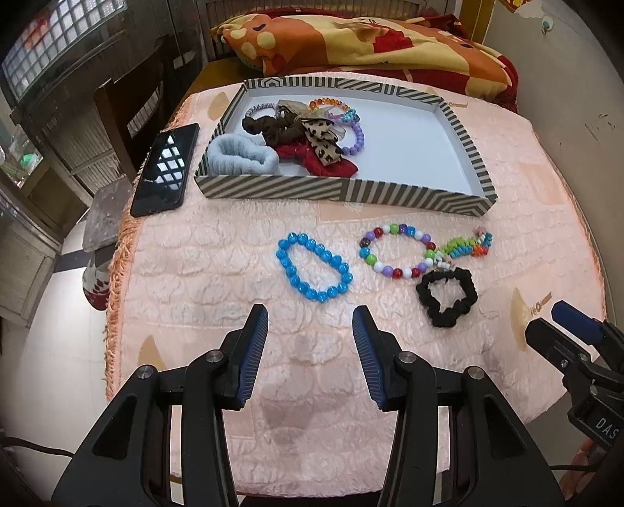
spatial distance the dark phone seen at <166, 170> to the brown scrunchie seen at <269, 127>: 14.7 cm
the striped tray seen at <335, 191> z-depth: 22.2 cm
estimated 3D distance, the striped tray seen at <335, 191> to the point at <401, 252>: 8.5 cm
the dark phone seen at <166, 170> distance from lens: 25.5 cm
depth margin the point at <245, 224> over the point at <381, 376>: 15.5 cm
